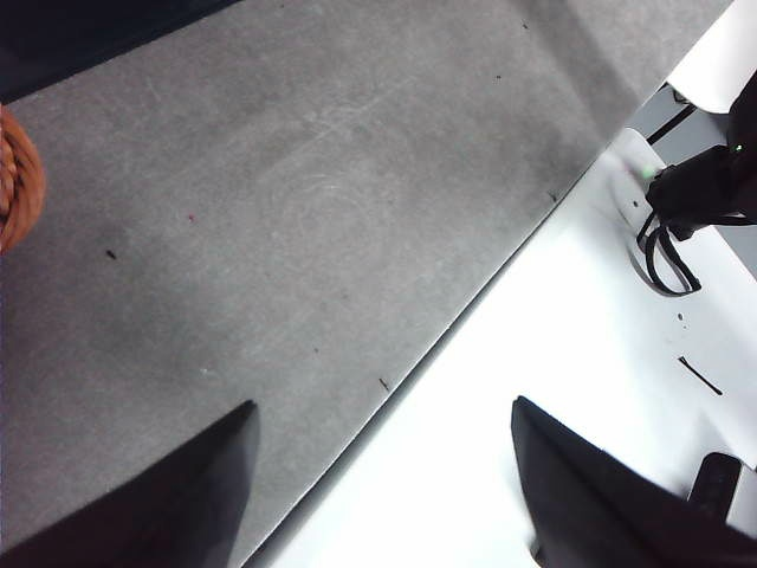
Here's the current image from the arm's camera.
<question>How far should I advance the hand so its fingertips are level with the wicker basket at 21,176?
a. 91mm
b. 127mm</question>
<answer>a</answer>
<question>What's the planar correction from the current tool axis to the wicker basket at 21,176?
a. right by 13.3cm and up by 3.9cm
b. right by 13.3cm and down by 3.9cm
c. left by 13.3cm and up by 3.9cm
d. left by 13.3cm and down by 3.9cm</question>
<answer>c</answer>
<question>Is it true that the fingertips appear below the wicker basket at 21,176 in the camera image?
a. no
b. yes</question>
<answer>b</answer>
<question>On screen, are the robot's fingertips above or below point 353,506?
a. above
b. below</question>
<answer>a</answer>
